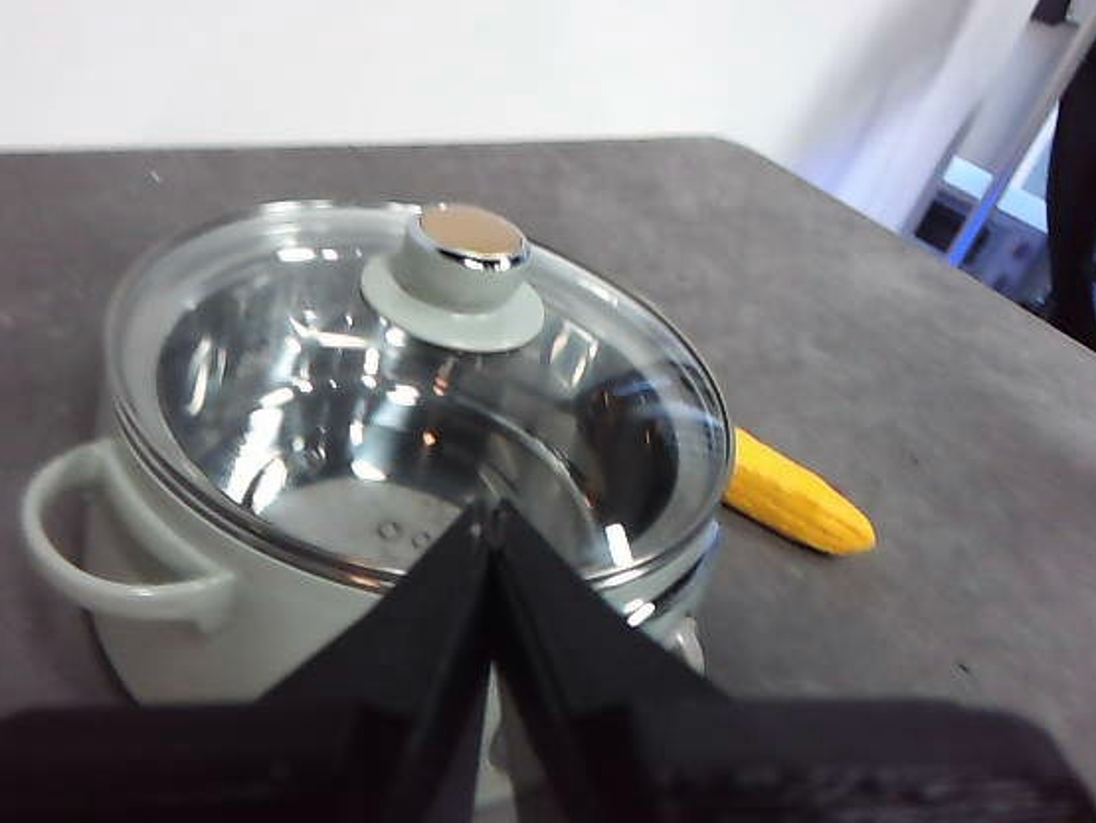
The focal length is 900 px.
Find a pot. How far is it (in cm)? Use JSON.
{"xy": [220, 634], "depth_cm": 27.3}
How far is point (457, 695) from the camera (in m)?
0.095
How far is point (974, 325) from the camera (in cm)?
85.4
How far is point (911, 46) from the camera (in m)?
1.310
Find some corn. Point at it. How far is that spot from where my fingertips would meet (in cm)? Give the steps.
Where the fingertips would meet: pixel (496, 565), depth ≈ 12.3 cm
Corn: pixel (796, 497), depth ≈ 50.7 cm
Forward = object depth - fingertip depth = 50.7 - 12.3 = 38.4 cm
Right of the fingertips ≈ 17.1 cm
Down from the fingertips ≈ 5.4 cm
Total distance = √(forward² + right² + down²) = √(38.4² + 17.1² + 5.4²) = 42.4 cm
